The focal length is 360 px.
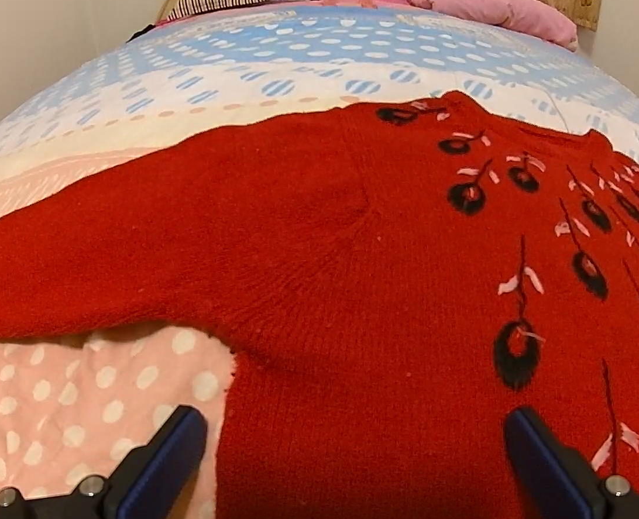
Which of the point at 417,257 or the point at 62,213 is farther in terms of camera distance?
the point at 62,213

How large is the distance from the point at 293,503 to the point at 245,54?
1.719 ft

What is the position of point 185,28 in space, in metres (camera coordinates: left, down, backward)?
(0.398, -0.679, -0.834)

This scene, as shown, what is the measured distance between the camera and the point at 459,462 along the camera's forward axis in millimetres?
84

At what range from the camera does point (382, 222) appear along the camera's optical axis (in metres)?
0.160

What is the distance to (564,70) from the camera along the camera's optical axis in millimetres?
519

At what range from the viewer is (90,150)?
26.4cm

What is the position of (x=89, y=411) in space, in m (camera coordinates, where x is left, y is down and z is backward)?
(0.087, 0.052, -0.104)

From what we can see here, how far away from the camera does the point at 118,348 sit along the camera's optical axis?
4.87 inches

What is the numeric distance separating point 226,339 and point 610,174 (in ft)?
0.991

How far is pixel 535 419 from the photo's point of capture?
0.082 metres

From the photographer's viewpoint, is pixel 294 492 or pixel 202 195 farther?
pixel 202 195

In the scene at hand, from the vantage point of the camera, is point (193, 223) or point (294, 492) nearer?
point (294, 492)

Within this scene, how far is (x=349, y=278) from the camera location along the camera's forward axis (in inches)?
5.34

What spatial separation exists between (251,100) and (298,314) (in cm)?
23.8

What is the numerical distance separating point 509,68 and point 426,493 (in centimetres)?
57.4

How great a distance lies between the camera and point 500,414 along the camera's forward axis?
0.093 metres

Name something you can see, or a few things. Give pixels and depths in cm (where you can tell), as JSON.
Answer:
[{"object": "pink pillow", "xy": [490, 6]}, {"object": "red knitted sweater", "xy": [351, 282], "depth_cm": 13.5}]
